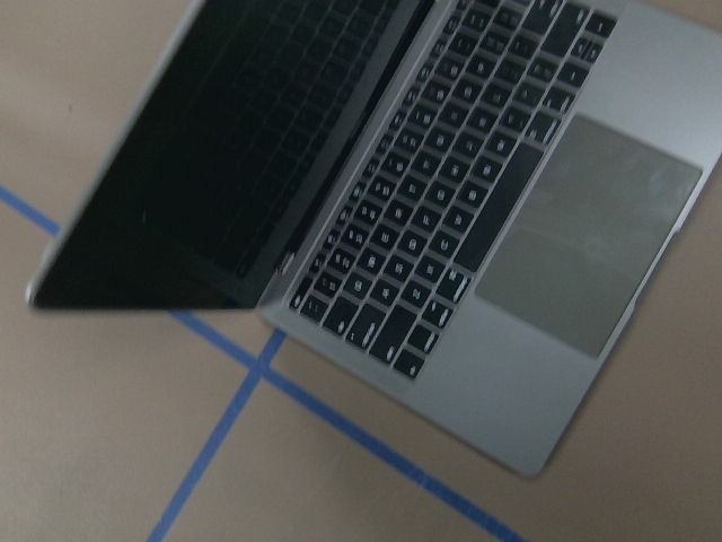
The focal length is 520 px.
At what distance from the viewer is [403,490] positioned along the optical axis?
0.347 metres

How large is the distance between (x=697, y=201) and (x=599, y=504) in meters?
0.199

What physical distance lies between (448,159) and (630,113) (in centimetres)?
11.8

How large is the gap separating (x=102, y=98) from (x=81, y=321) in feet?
0.581

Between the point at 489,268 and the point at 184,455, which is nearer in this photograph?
the point at 489,268

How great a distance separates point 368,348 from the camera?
356 millimetres

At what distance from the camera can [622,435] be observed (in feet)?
1.065

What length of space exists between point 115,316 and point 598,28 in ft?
1.303

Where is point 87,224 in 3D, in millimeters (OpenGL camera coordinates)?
(-91, 16, -175)

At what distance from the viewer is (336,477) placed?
1.169 feet

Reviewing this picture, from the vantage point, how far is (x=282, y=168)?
0.287 meters

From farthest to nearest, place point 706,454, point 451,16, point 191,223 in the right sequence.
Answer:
point 451,16 > point 706,454 > point 191,223

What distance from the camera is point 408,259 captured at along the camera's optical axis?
0.355 m

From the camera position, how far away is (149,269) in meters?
0.222

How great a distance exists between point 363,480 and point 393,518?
0.101 ft

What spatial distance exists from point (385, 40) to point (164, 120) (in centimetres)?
18.6

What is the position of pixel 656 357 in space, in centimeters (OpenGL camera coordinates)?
(18.3, -5.2, -32.5)

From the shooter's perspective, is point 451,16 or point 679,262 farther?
point 451,16

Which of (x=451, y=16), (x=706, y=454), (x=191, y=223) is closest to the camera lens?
(x=191, y=223)

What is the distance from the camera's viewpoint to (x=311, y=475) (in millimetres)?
360

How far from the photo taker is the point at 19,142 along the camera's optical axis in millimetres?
429

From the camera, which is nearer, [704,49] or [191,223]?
[191,223]

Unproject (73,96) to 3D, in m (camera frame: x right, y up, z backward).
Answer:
(-0.233, 0.143, -0.423)
